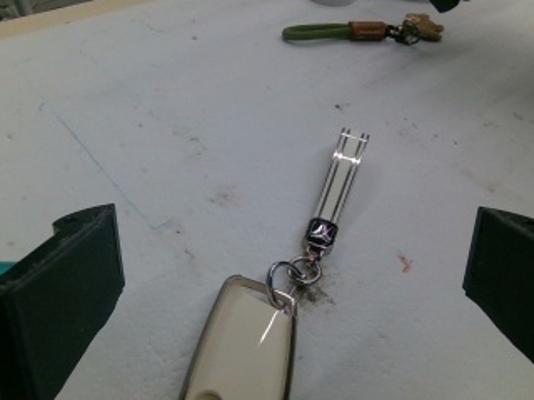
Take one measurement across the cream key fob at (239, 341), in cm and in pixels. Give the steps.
Physical span: about 3.7 cm
Edge pixels: (203, 336), (292, 349)
Span in the image = sqrt((292 - 203)^2 + (349 - 336)^2) = 90 px
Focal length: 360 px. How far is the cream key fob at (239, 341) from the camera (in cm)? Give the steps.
Depth = focal length * physical span / span in the image = 360 * 3.7 / 90 = 14.8 cm
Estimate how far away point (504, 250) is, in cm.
8.3
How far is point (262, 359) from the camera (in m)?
0.143
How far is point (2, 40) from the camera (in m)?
0.314
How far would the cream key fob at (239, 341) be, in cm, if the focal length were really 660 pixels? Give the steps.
Depth = focal length * physical span / span in the image = 660 * 3.7 / 90 = 27.1 cm
